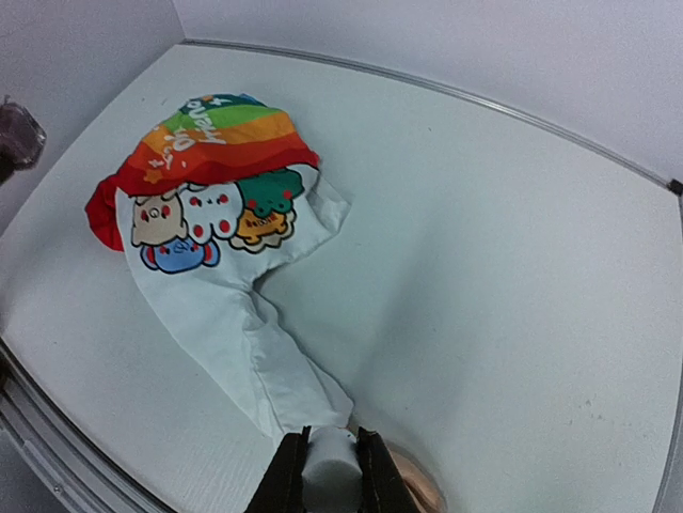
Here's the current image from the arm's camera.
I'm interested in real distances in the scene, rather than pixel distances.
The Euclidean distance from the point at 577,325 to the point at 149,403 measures 51.0 cm.
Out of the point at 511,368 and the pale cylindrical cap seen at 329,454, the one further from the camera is the point at 511,368.
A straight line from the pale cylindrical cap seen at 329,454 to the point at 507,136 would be 56.7 cm long.
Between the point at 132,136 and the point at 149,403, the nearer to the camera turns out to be the point at 149,403.
